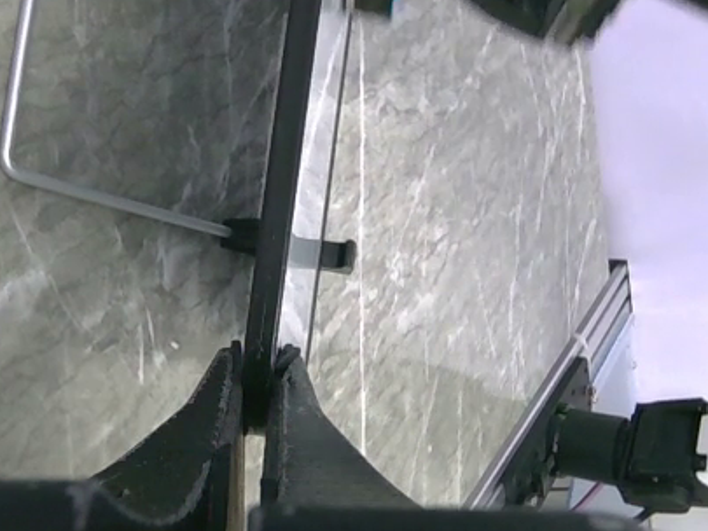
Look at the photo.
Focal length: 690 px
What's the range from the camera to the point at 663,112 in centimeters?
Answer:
75.1 cm.
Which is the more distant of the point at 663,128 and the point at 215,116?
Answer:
The point at 663,128.
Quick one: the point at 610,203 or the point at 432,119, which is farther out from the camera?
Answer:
The point at 610,203.
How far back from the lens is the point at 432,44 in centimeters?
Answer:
45.8 cm.
